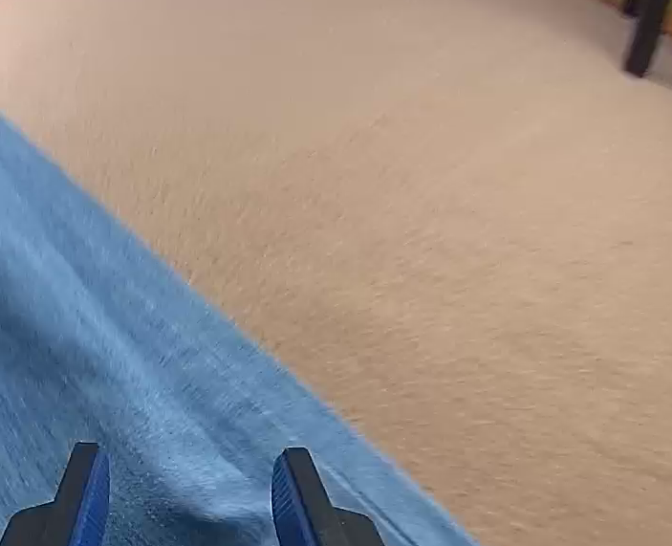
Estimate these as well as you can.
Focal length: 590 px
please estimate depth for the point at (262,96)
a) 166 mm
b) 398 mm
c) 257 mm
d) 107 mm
c)
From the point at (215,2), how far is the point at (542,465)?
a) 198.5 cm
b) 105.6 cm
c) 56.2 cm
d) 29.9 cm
d)
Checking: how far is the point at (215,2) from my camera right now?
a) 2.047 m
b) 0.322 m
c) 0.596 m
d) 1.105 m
b)
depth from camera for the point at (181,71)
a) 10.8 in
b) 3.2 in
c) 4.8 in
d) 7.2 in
a)
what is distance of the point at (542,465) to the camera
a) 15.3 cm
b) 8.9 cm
a)
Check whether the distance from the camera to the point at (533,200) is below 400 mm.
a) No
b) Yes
b)
